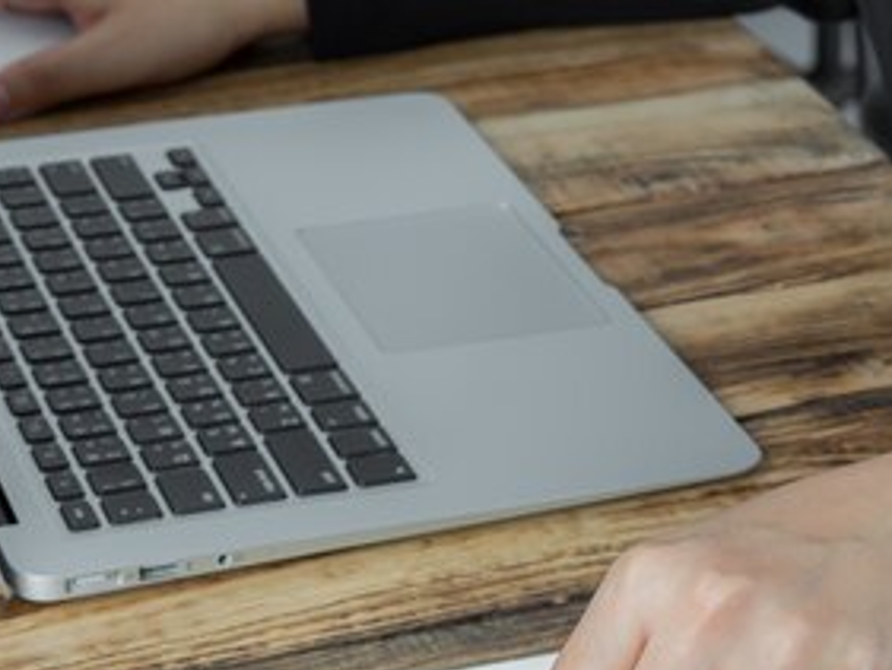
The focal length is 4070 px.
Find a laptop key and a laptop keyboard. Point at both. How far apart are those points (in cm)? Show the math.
Laptop key: pixel (274, 312), depth: about 128.1 cm
Laptop keyboard: pixel (147, 344), depth: about 125.4 cm
Offset across the image: about 4.0 cm
Depth offset = 128.1 - 125.4 = 2.7 cm
Distance = sqrt(offset across the image^2 + depth offset^2) = sqrt(4.0^2 + 2.7^2) = 4.8 cm
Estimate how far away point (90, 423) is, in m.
1.210
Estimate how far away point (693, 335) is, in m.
1.299
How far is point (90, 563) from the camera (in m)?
1.153
